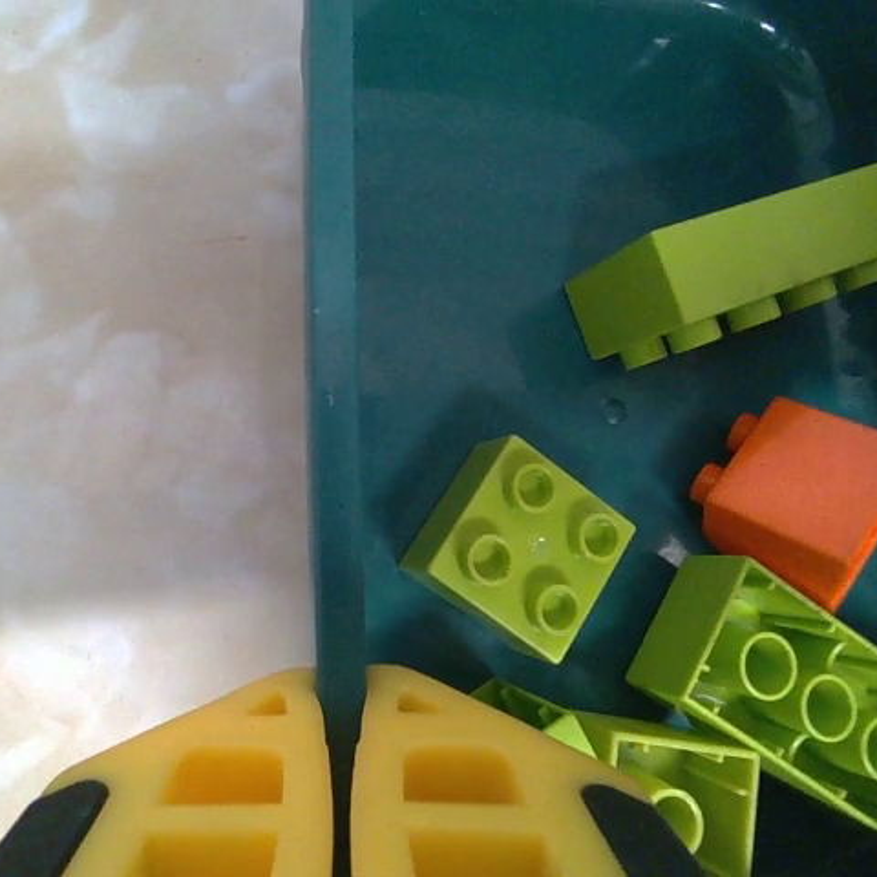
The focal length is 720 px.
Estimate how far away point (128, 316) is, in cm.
16.2
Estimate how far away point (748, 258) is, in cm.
14.3
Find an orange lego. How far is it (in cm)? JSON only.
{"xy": [808, 494], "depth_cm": 14.5}
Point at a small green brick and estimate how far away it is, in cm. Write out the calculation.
Position in the image: (519, 543)
Edge pixels: (446, 494), (598, 593)
Span in pixels = sqrt((598 - 446)^2 + (593 - 494)^2) = 181 px
True span: about 3.4 cm
Depth = focal length * true span / span in pixels = 720 * 3.4 / 181 = 13.5 cm
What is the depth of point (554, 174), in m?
0.175
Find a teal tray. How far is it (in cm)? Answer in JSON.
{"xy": [499, 141], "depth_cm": 17.3}
